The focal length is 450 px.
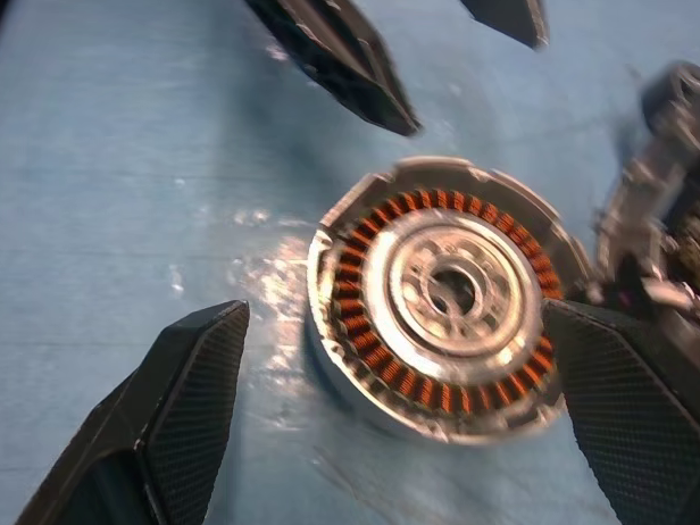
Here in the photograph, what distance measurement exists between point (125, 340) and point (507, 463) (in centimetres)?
13.5

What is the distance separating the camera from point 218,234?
0.171m

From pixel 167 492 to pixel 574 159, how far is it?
0.220 meters

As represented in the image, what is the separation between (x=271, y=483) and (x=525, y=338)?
9.1 cm

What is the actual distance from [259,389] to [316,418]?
0.84 inches

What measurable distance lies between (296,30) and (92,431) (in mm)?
116

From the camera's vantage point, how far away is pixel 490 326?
0.459 feet

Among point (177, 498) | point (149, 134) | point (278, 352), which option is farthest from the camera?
point (149, 134)

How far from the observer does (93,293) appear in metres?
0.153

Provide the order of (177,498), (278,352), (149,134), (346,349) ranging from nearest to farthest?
(177,498)
(346,349)
(278,352)
(149,134)

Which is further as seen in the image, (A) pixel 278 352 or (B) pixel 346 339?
(A) pixel 278 352

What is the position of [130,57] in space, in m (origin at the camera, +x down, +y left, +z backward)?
(-0.092, 0.098, -0.198)

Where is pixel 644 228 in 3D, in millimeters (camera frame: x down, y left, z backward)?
(-10, -87, -133)

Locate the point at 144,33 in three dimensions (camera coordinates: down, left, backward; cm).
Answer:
(-10.6, 9.5, -20.5)

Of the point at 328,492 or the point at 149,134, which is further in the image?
the point at 149,134

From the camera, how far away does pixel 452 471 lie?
147mm

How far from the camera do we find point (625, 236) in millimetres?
136

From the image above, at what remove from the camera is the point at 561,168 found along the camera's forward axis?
0.213 metres

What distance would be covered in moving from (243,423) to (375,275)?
0.210 feet

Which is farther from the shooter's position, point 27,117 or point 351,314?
point 27,117

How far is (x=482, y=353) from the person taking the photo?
0.445 ft

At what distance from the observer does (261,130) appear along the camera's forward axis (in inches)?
7.57

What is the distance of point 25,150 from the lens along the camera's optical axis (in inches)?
6.75
